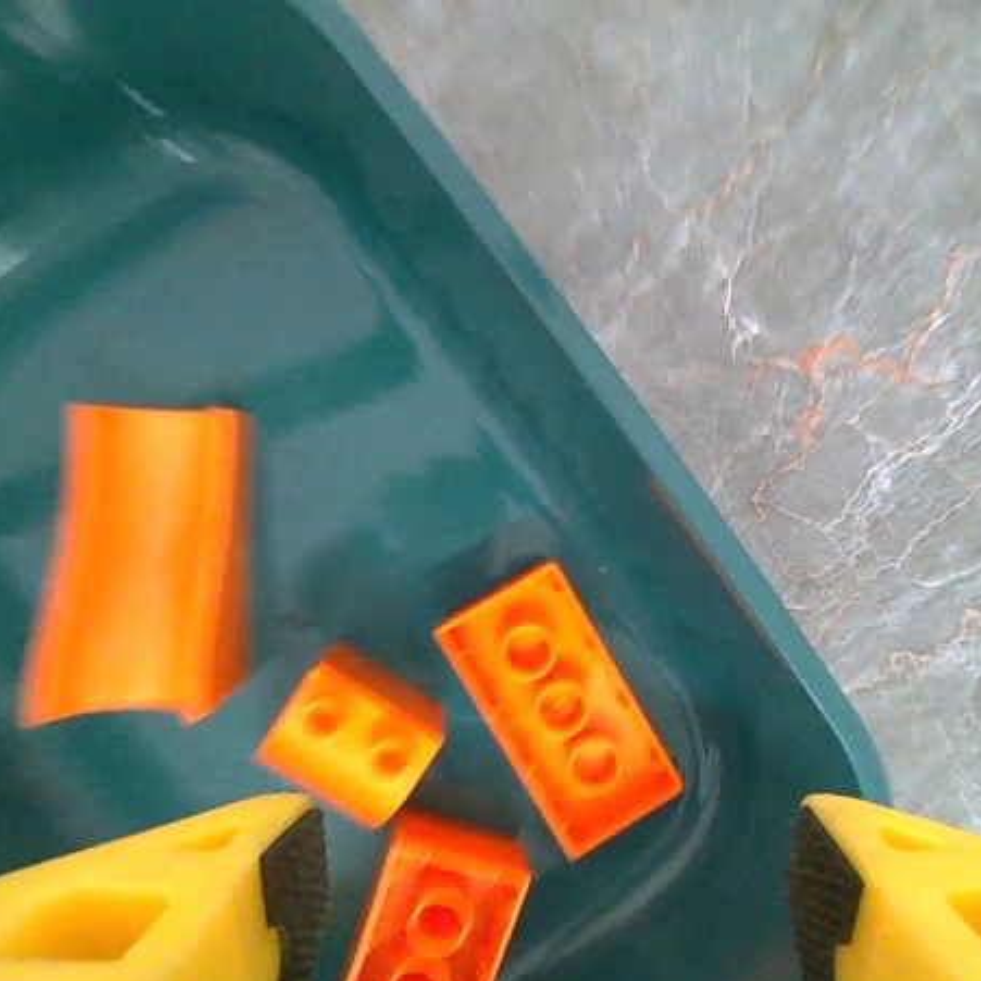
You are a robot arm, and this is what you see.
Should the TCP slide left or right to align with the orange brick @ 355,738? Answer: left
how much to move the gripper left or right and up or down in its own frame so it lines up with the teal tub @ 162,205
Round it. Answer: left 9 centimetres, up 5 centimetres
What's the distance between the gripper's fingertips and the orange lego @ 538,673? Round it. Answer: ~11 centimetres
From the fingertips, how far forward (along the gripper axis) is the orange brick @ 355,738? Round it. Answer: ~7 centimetres
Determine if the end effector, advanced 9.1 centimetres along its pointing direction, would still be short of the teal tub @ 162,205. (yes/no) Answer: yes
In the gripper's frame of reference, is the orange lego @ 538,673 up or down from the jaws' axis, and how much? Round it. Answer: down 5 centimetres
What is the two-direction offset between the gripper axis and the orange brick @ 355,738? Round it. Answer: left 4 centimetres, down 5 centimetres
